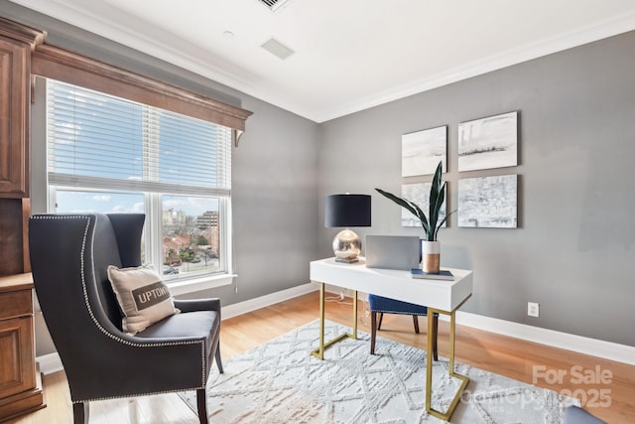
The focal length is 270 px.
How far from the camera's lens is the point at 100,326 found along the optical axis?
3.95 ft

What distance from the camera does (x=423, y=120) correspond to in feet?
9.89

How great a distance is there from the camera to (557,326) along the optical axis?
229 cm

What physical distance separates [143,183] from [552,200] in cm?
352

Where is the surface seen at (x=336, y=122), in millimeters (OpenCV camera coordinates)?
(275, -1268, 3838)

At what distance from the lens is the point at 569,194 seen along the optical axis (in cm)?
224

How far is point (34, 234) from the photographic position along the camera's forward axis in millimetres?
1109

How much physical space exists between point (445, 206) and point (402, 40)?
5.27ft

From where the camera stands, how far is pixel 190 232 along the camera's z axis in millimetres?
2703

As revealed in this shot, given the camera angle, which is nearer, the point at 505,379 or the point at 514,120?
the point at 505,379

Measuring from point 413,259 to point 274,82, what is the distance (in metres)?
2.47

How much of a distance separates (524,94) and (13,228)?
4037 mm

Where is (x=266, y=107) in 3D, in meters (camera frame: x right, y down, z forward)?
(-0.63, -1.28, 3.33)

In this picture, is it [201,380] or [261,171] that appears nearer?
[201,380]

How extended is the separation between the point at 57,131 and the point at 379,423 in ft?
9.24

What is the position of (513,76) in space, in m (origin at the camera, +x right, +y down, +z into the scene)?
(1.80, -1.24, 2.49)

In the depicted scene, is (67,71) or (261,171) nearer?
(67,71)

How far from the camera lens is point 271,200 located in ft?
11.1

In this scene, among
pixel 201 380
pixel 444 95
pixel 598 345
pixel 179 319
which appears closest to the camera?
pixel 201 380

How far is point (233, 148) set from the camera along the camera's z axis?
2.99 m

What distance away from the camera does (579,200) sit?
220cm

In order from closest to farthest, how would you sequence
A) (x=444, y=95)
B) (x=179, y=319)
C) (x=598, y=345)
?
1. (x=179, y=319)
2. (x=598, y=345)
3. (x=444, y=95)

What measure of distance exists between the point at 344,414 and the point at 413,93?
121 inches
